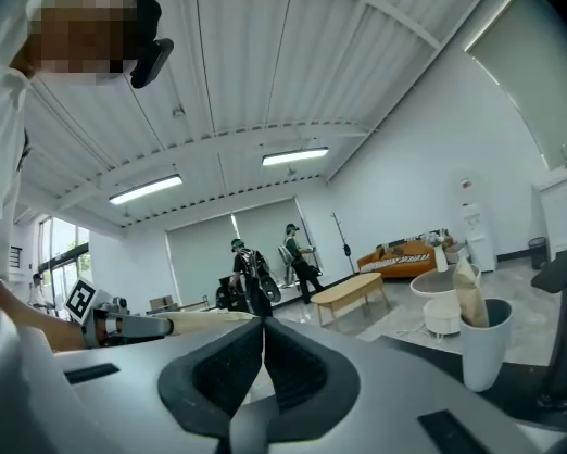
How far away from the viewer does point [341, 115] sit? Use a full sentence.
In this image, the depth of point [341, 115] is roughly 96.0in.
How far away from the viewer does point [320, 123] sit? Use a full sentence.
In this image, the depth of point [320, 123] is roughly 98.8in.
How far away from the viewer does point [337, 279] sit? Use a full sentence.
In this image, the depth of point [337, 279] is roughly 162.2in.
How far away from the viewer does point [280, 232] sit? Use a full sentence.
In this image, the depth of point [280, 232] is roughly 167.8in.
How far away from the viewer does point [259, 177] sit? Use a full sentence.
In this image, the depth of point [259, 177] is roughly 143.0in.
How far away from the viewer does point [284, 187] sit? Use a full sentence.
In this image, the depth of point [284, 187] is roughly 173.2in.
